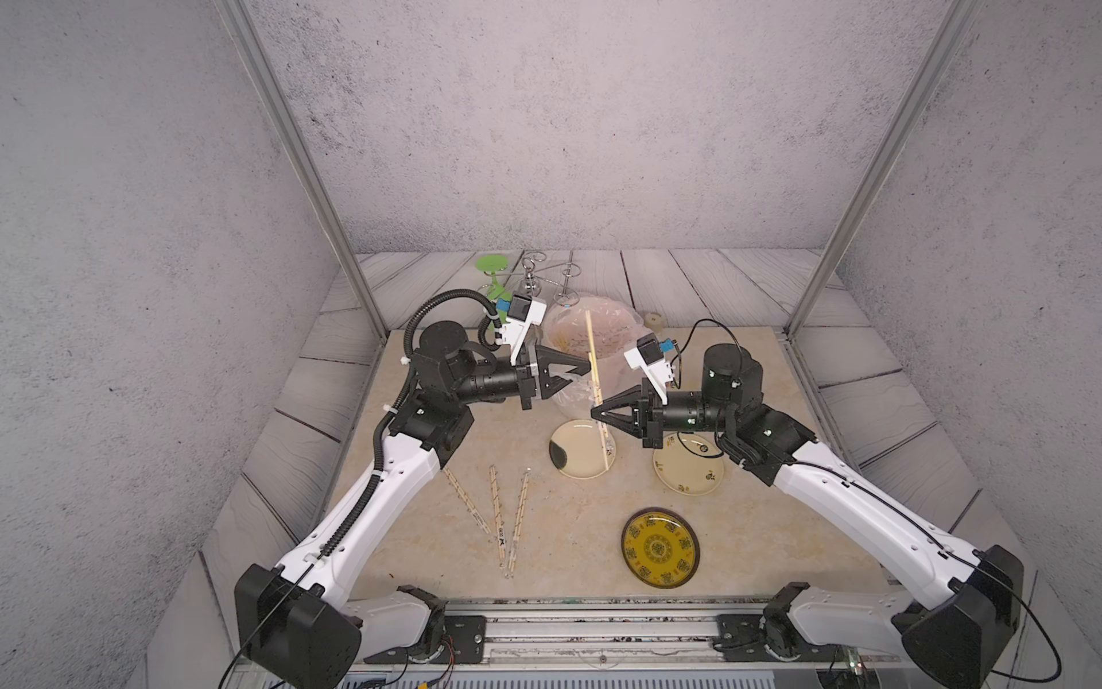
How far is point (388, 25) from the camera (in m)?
0.739
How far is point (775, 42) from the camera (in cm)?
76.0
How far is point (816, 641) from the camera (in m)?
0.607
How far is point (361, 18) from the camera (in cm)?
73.1
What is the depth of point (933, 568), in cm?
40.8
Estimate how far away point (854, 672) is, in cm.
71.1
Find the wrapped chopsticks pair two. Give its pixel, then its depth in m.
(496, 503), 0.907 m
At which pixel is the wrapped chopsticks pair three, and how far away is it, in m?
(509, 568), 0.823 m
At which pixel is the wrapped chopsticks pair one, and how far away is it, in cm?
(454, 480), 93.9 cm
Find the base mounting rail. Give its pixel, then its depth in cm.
(536, 631), 76.5 cm
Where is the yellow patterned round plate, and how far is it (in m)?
(660, 547), 0.850 m
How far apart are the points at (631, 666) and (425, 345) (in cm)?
63.1
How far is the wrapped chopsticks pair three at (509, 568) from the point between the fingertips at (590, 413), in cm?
39.3
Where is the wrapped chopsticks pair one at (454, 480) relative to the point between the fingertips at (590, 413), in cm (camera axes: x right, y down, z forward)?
-27.6, 18.2, 30.5
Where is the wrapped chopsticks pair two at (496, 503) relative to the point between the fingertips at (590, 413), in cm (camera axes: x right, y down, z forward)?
-18.1, 22.1, 27.3
